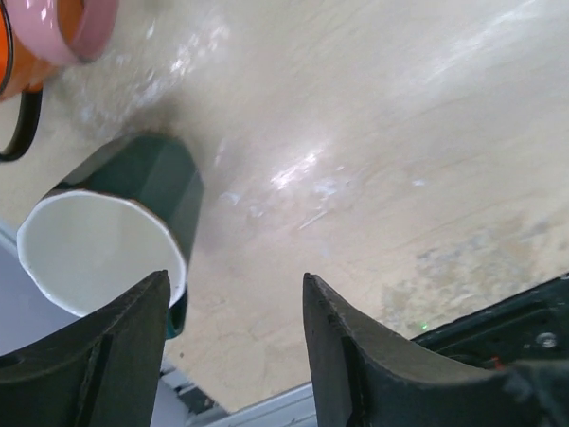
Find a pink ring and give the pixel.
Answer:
[62,27]

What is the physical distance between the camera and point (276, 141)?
283 mm

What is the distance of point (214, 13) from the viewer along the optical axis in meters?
0.242

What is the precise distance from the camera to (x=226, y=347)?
1.267 feet

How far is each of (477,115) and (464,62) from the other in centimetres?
3.7

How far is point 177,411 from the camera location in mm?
453

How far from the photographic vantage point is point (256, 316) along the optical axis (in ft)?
1.201

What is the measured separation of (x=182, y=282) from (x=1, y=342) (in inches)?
9.35

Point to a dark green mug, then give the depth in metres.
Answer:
(105, 251), 0.203 metres

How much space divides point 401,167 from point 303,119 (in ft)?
0.258

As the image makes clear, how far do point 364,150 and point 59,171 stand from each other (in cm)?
22.5

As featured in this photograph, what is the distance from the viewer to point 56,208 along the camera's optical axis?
18.0 centimetres

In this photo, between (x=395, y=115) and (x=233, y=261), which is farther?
(x=233, y=261)

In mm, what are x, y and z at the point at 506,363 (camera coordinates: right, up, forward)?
(200, -135, 378)

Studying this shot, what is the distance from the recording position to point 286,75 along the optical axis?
0.261m

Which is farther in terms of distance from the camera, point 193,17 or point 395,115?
point 395,115

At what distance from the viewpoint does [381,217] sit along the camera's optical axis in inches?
12.41

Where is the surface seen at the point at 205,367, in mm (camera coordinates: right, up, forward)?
(-79, -154, 401)
